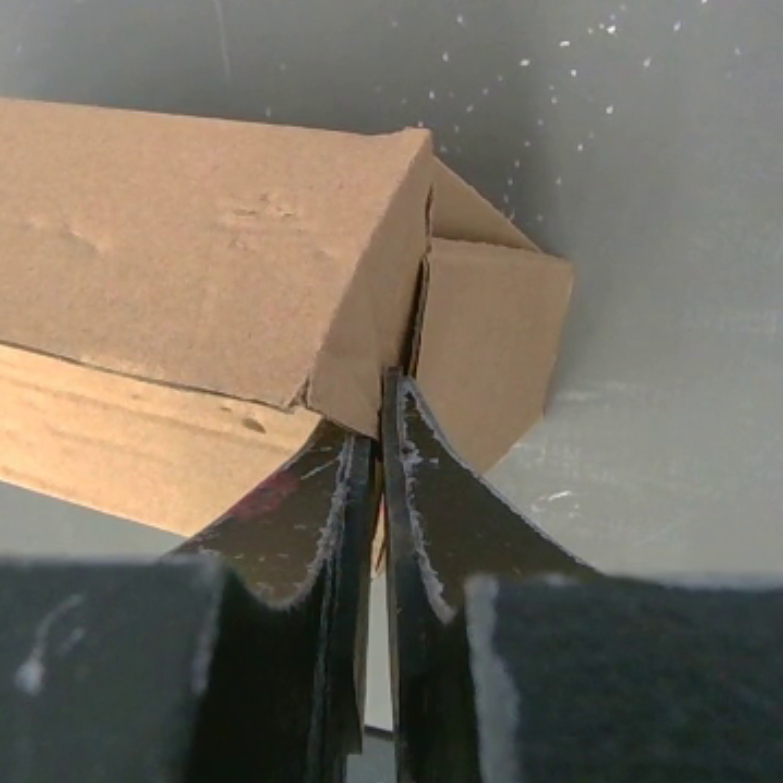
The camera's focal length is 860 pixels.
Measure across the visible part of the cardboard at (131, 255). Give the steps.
True span ~ 7.8 cm
Opposite edges: (110, 512), (144, 114)
Span in pixels = sqrt((144 - 110)**2 + (512 - 114)**2) = 399 px
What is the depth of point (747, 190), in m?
0.298
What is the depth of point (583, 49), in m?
0.313
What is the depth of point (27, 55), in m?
0.392
